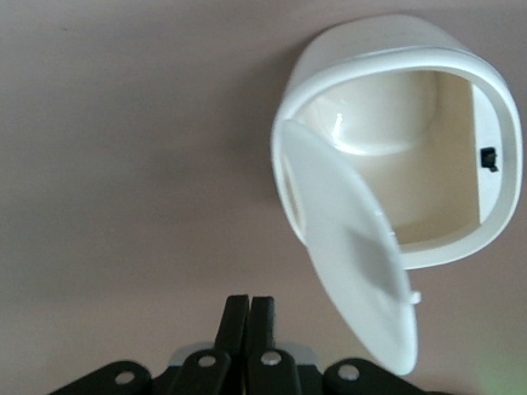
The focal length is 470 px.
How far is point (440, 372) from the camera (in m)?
0.513
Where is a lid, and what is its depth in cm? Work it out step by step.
Pixel: (341, 221)
Opposite edges: (290, 119), (412, 368)
Size in the image = sqrt((412 - 290)**2 + (368 - 119)**2) = 277 px
True size ~ 12.7 cm
Distance = focal length * true size / size in the image = 470 * 12.7 / 277 = 21.5 cm
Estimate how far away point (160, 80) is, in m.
0.383
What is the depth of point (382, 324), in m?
0.197
